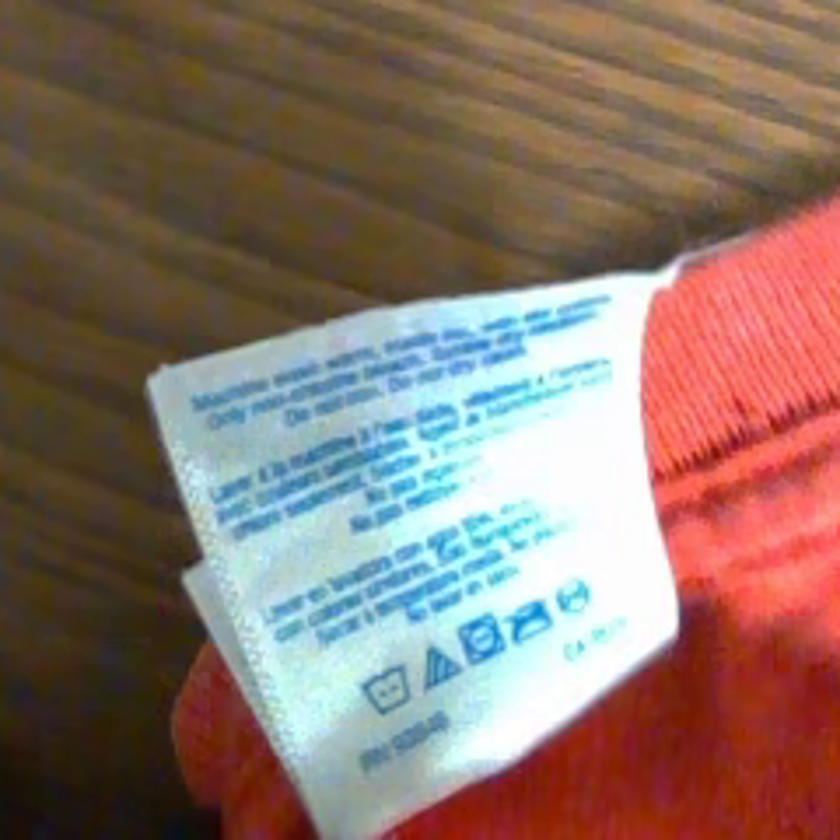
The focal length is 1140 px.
The real width of the white tag at column 428, row 586 is roughly 3.8 cm.
